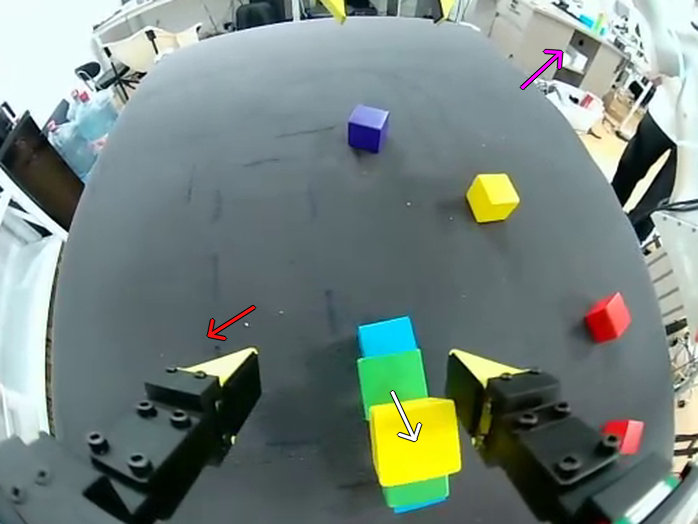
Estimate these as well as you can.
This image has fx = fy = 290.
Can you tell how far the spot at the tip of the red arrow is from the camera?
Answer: It's 18.9 cm away.
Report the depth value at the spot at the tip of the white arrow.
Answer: It's roughly 8.8 cm from the lens.
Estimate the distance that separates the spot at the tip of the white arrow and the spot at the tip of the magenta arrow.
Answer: I'd say 221.8 cm.
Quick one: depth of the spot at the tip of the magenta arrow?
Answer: Around 111.8 cm.
